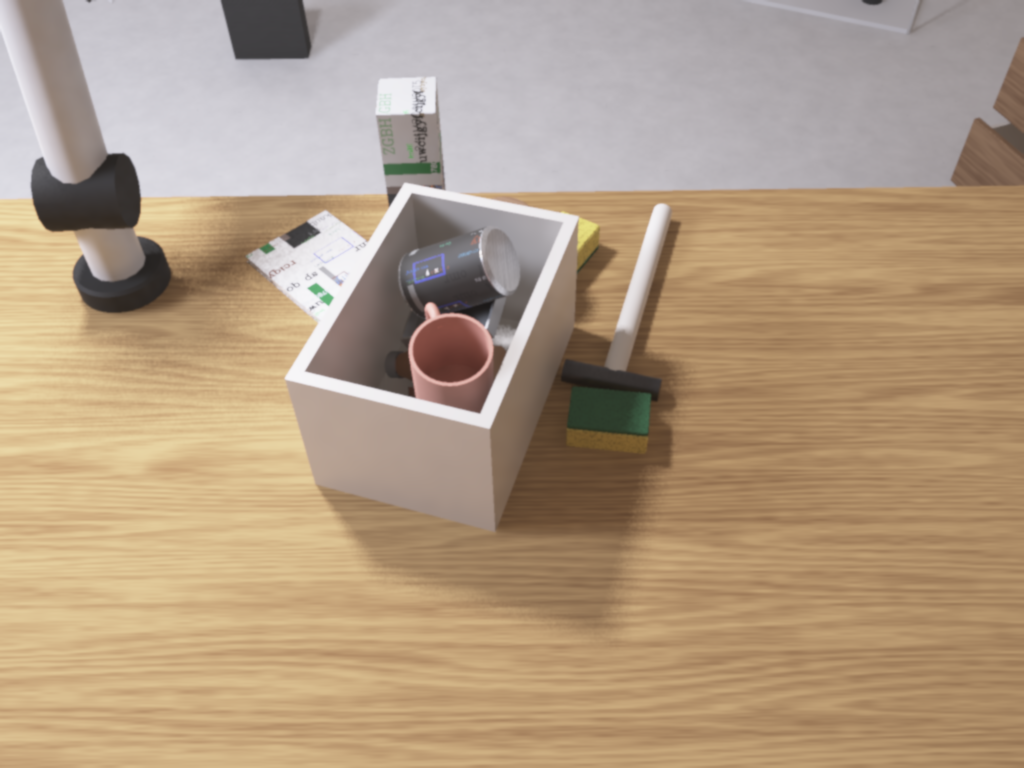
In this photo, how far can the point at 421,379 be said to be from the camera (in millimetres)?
921

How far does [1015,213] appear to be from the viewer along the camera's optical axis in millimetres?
1318

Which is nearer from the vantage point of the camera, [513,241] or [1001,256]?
[513,241]

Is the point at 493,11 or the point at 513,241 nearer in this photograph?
the point at 513,241

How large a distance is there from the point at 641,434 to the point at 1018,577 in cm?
38.8

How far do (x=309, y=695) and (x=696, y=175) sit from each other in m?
1.77

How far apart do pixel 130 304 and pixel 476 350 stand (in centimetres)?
49.0

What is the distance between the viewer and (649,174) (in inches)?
93.54

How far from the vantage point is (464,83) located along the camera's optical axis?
8.654ft

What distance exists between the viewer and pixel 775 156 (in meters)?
2.41

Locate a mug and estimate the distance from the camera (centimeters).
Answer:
(452,361), 101.9 centimeters

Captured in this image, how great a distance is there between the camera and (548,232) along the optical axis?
1080 mm

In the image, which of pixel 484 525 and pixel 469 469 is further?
pixel 484 525

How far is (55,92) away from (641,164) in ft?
5.19

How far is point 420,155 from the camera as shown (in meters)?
1.19

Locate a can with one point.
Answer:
(460,272)

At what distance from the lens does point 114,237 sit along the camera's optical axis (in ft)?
3.84

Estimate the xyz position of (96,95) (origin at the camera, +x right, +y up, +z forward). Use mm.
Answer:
(-1092, 758, 2630)

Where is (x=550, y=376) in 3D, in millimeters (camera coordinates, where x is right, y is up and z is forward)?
(43, 8, 1118)
